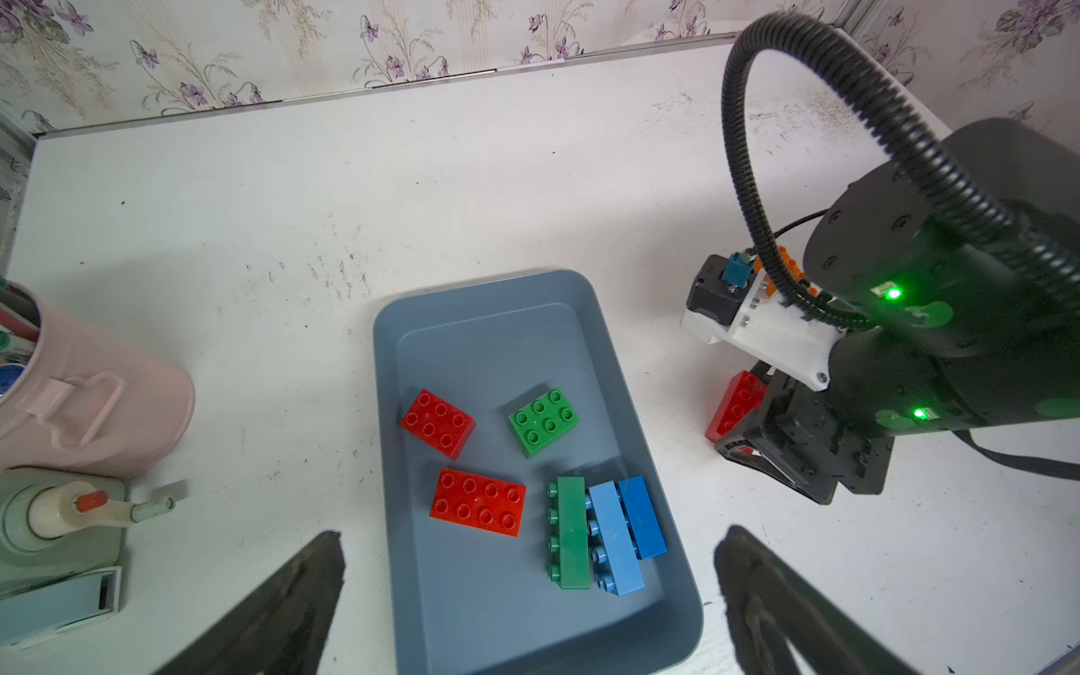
length estimate for the green brick located at <545, 418> - 1.8 in.
the red lego brick located at <481, 502> long side - 2.5 in.
measured distance the red lego brick located at <481, 502> to the grey-blue tray located at <500, 341> - 5.1 in.
